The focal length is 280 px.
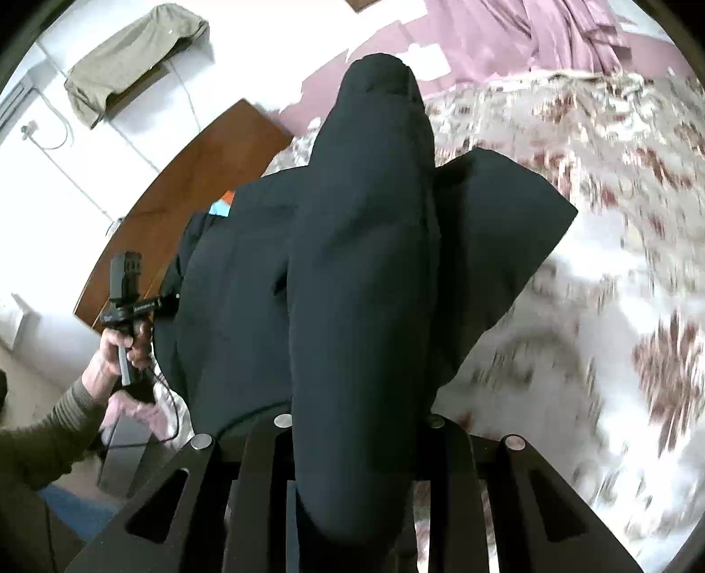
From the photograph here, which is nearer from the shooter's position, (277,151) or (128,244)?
(128,244)

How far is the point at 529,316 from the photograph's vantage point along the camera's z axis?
0.192 m

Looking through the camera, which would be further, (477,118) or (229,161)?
(229,161)

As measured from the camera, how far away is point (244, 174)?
122.5cm

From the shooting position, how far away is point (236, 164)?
3.931 feet

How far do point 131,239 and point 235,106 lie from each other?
881 millimetres

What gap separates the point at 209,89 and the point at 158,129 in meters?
0.371

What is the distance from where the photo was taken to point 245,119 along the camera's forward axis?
120.9 centimetres

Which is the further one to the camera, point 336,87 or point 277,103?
point 277,103

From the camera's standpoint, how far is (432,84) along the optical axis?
82.0 centimetres

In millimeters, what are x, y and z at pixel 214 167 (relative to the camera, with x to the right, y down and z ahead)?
(-669, -590, 1129)

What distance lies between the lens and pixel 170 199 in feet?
3.308

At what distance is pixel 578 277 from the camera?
0.182m

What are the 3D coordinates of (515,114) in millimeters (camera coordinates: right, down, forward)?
(373, -404, 456)

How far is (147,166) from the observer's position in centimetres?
95.6

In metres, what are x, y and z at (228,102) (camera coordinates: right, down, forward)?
(-0.690, -1.040, 1.161)

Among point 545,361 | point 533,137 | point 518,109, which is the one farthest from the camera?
point 518,109

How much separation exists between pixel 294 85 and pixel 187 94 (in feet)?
1.950

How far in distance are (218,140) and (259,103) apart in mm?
393

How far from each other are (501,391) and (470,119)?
2.084 feet

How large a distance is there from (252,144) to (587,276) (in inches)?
58.92

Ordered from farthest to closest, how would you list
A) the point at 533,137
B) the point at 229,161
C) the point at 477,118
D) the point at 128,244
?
the point at 229,161
the point at 128,244
the point at 477,118
the point at 533,137

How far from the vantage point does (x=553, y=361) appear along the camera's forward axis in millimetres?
159
